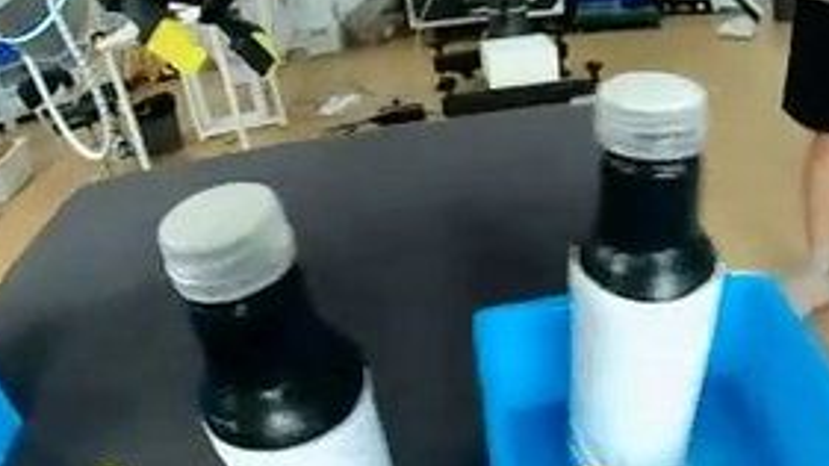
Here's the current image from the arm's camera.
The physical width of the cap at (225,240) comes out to 3.9 cm.
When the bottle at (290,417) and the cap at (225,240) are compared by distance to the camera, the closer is the cap.
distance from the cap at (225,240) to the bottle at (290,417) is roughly 6.5 cm
